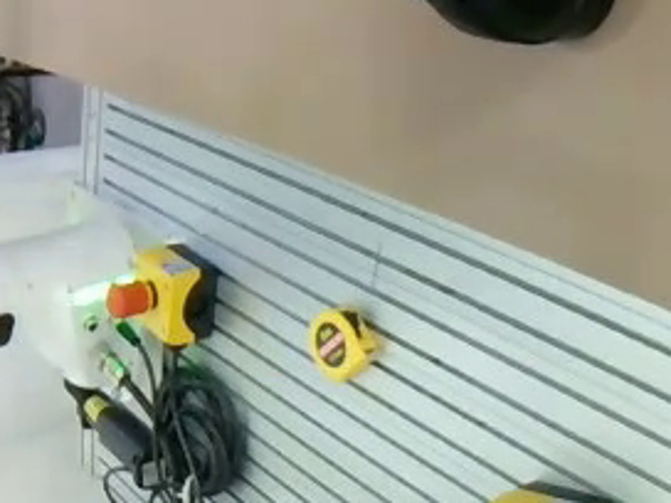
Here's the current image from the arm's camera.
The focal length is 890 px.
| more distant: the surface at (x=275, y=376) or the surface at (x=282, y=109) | the surface at (x=275, y=376) |
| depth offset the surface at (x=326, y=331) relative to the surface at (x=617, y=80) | 369mm |
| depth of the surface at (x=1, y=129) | 3152mm |
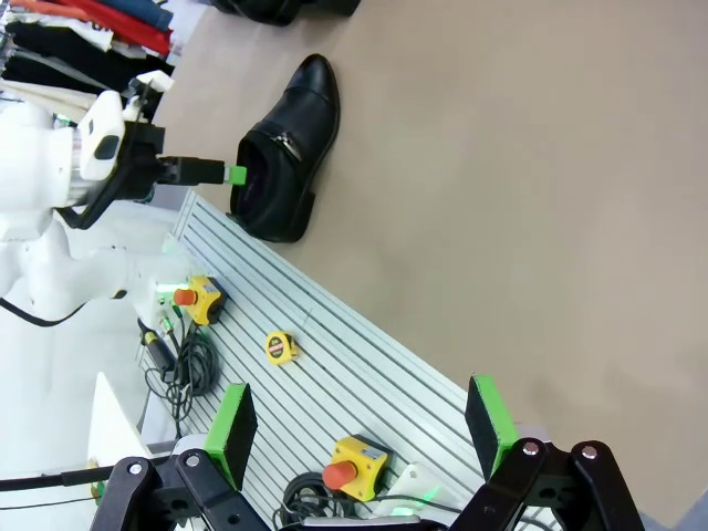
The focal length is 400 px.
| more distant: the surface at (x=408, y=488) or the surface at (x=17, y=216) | the surface at (x=408, y=488) |
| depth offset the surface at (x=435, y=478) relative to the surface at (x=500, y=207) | 146mm |
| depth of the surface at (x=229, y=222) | 858mm |
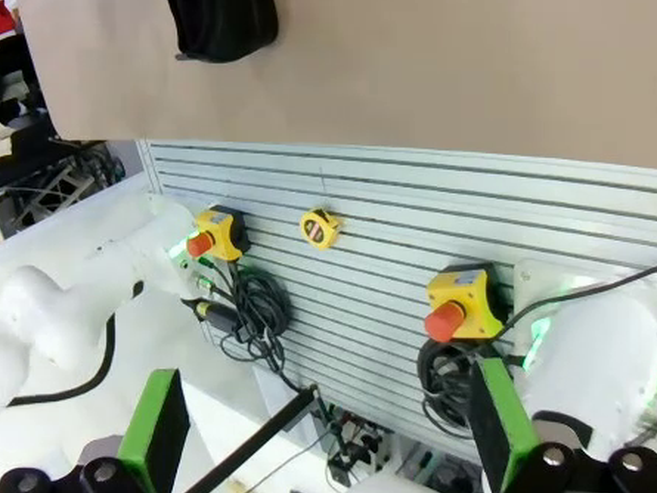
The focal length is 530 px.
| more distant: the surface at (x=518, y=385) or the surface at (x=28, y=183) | the surface at (x=28, y=183) |
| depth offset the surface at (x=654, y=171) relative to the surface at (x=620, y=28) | 153mm |
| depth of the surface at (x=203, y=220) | 943mm |
